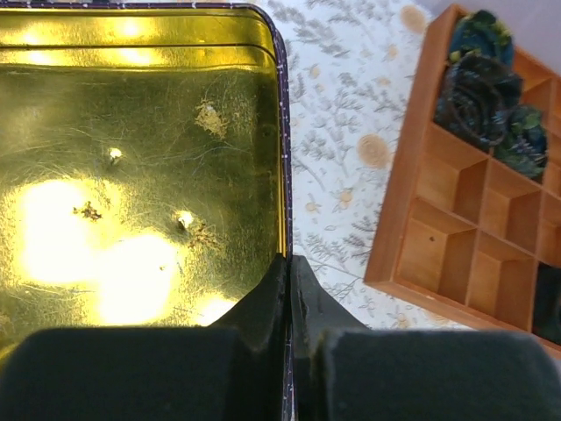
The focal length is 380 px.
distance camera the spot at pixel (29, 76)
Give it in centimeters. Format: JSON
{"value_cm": 17.7}
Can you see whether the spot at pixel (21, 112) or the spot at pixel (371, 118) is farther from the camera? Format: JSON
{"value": "spot at pixel (371, 118)"}
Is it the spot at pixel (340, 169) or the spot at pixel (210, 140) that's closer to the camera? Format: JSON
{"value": "spot at pixel (210, 140)"}
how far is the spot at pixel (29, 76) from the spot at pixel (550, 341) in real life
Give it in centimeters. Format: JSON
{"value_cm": 48.8}
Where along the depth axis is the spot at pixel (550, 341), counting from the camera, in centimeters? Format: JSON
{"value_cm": 38.0}
